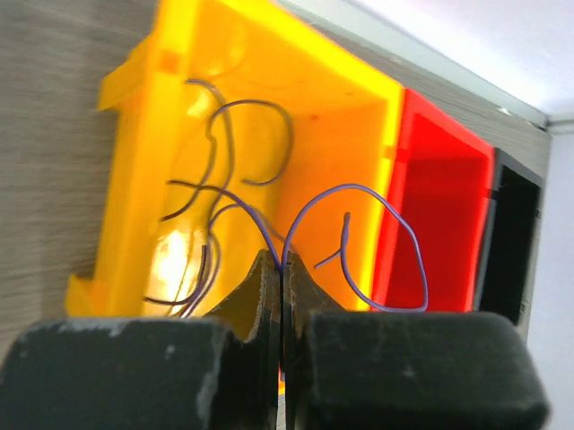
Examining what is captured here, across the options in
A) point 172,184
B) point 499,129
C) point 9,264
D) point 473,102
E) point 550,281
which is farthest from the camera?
point 550,281

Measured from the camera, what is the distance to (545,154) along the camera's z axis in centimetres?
55.4

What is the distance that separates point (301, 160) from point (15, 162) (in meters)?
0.14

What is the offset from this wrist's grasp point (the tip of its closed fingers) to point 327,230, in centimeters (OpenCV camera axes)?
(2.5, -1.1, 3.9)

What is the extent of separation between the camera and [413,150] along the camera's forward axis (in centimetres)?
24.9

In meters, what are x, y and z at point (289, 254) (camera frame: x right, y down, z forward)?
(0.001, 0.015, 0.138)

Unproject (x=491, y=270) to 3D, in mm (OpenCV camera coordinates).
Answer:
(193, 50, 330)

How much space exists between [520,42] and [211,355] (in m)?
0.41

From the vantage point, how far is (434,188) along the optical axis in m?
0.26

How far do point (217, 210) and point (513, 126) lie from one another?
441 mm

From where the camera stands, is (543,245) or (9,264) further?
(543,245)

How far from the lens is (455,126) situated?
213mm

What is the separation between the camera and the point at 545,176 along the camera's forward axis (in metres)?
0.57

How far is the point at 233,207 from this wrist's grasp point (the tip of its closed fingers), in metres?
0.07

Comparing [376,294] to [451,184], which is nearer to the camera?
[376,294]

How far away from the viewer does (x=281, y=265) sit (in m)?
0.12

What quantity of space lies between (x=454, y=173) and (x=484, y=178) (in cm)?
2.0

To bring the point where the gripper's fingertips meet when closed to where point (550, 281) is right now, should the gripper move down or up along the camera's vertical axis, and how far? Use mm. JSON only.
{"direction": "down", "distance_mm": 94}

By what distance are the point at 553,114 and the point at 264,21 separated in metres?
0.65

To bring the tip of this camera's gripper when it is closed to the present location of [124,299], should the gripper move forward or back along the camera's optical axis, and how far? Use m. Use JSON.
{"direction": "back", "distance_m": 0.047}

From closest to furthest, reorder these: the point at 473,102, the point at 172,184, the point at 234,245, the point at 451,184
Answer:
the point at 172,184 → the point at 234,245 → the point at 451,184 → the point at 473,102

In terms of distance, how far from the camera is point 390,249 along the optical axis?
17.8cm

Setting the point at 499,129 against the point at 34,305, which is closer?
the point at 34,305

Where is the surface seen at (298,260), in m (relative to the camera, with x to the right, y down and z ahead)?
(0.004, 0.016, 0.134)

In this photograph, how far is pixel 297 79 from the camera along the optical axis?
162 mm

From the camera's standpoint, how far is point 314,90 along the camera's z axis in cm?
17.3

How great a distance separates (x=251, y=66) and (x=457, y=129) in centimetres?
13.5
